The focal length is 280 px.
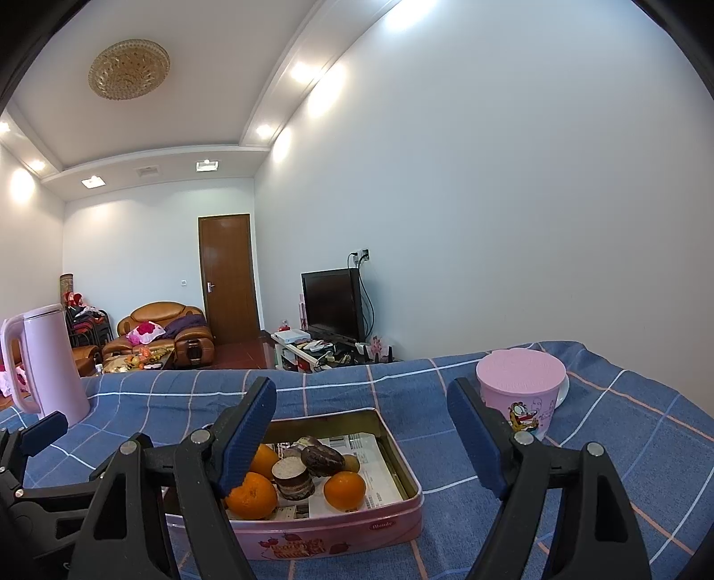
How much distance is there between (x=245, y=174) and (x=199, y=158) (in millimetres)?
1040

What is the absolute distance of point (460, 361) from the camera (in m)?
0.363

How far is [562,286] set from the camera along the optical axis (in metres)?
0.753

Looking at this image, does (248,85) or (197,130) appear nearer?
(248,85)

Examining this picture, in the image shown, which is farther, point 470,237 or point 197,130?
point 197,130

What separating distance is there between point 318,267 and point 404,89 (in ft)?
5.181

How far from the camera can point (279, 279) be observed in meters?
3.314

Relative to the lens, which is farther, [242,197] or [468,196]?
[242,197]

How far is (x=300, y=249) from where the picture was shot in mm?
2614

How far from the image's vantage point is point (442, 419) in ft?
1.021

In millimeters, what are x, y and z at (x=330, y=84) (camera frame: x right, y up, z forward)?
(-254, 1933, 1795)

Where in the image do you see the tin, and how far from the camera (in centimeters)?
(339, 536), 13.5 centimeters

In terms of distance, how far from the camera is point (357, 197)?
5.633ft

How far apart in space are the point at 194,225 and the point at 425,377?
4.524 metres

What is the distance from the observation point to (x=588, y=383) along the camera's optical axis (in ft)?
0.783

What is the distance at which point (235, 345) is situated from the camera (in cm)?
387.2

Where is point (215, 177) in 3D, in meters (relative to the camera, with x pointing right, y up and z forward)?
(-2.421, 2.168, 3.756)

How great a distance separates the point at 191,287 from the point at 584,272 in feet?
14.830
